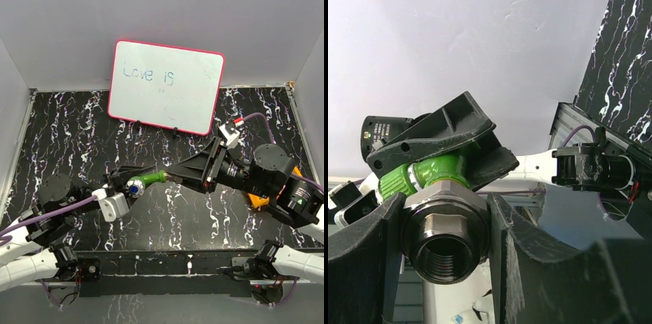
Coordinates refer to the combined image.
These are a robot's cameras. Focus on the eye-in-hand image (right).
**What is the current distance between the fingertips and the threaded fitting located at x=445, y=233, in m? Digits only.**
0.040

